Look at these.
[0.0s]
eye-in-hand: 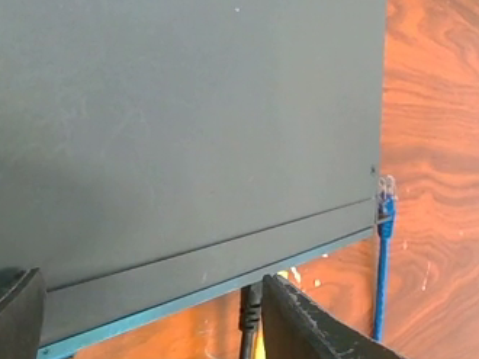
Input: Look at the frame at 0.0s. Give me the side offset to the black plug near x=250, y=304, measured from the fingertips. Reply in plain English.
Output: About 3.9 cm right.
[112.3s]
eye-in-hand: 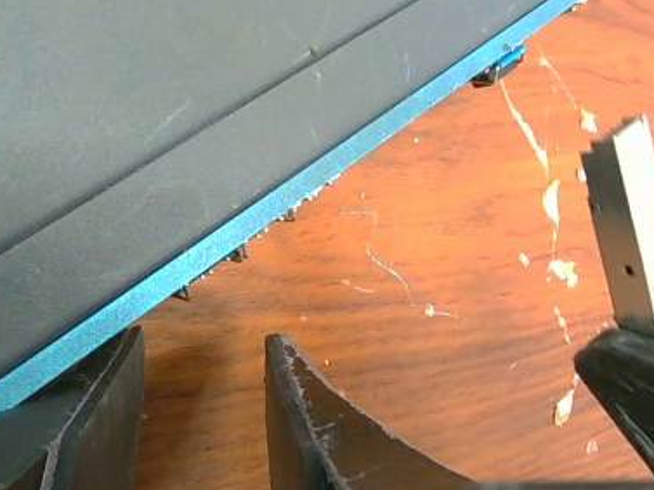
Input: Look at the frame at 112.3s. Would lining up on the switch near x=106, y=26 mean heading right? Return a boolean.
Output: false
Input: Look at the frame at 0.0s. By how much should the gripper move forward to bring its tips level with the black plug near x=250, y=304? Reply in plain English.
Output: Approx. 4.9 cm.
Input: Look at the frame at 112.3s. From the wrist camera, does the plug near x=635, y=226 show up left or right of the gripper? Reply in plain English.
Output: Easy: right.
